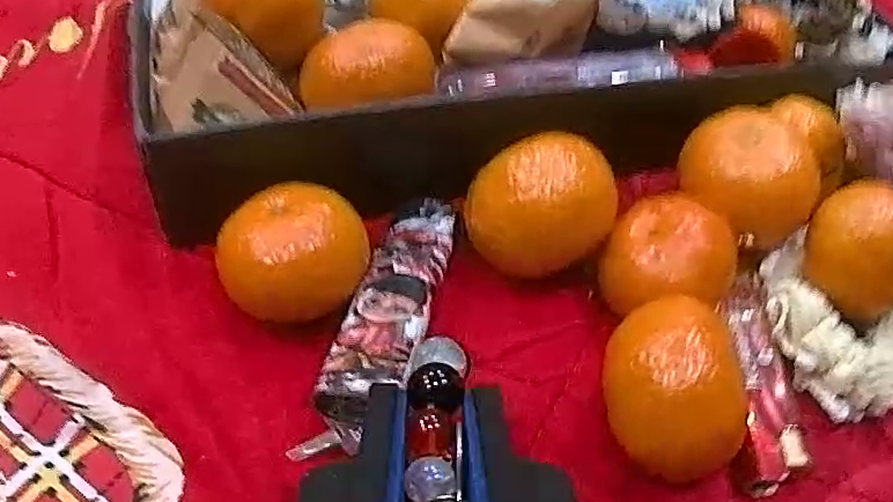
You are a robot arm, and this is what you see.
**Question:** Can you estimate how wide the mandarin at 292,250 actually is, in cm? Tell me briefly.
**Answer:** I'd say 3.7 centimeters.

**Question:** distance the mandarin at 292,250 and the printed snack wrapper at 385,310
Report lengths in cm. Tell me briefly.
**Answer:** I'd say 2.6 centimeters.

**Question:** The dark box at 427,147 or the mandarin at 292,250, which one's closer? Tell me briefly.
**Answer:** The mandarin is closer to the camera.

